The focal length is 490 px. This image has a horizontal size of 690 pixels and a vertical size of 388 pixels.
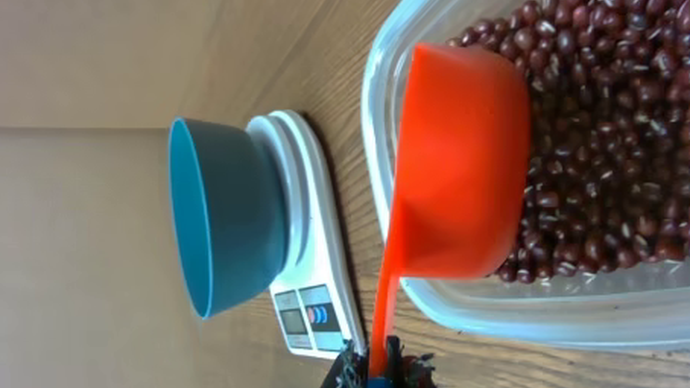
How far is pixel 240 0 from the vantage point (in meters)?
0.590

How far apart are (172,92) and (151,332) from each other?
1.748ft

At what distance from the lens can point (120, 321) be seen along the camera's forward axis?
1102mm

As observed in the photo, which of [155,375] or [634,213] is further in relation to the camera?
[155,375]

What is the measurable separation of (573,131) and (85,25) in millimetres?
717

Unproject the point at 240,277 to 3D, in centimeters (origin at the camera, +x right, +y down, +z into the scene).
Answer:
(-7.6, 6.2, 37.3)

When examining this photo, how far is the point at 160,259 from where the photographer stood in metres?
1.156

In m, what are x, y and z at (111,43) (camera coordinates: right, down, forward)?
(-0.337, -0.219, 0.753)

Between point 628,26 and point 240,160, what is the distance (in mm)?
285

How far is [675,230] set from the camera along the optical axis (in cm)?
12.5

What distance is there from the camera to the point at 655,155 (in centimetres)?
13.0

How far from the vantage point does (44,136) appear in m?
1.081

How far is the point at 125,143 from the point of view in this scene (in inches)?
45.54

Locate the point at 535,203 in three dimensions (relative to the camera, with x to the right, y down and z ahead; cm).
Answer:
(6.3, 0.3, 15.8)

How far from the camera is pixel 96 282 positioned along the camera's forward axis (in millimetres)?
1093

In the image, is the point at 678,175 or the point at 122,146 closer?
the point at 678,175

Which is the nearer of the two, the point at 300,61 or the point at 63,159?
the point at 300,61

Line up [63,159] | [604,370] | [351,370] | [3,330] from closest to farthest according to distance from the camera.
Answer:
[351,370] → [604,370] → [3,330] → [63,159]

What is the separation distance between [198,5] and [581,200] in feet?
2.102

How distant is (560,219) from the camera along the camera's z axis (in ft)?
0.496

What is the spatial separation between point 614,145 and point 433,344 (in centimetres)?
19.5

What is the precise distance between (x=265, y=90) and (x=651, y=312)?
19.05 inches

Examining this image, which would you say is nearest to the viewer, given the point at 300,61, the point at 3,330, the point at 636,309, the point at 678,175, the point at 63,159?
the point at 636,309
